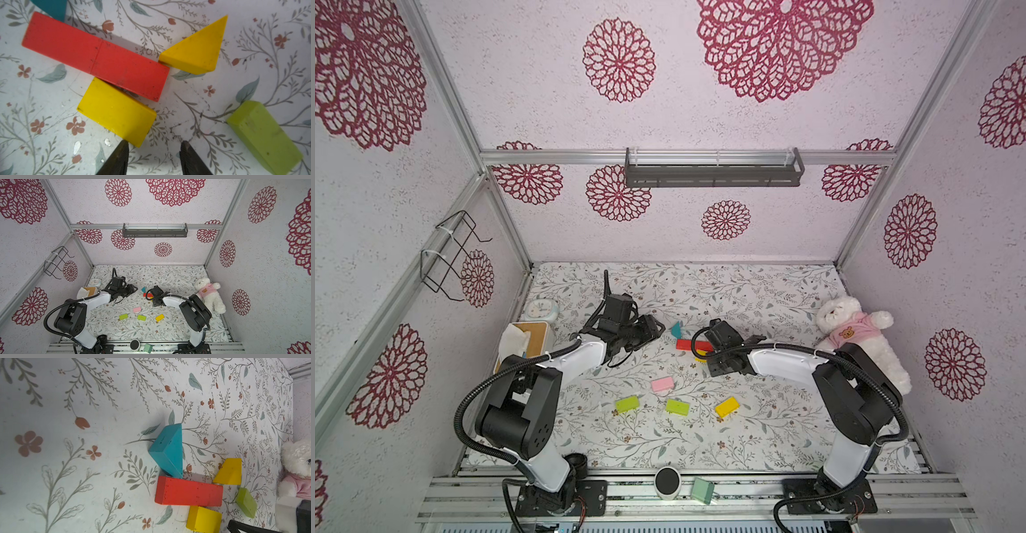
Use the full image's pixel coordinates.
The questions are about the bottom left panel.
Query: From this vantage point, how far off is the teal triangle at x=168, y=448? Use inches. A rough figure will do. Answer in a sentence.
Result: The teal triangle at x=168, y=448 appears at a camera distance of 7 in.
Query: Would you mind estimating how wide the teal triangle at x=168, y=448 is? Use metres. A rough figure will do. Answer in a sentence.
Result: The estimated width of the teal triangle at x=168, y=448 is 0.04 m.
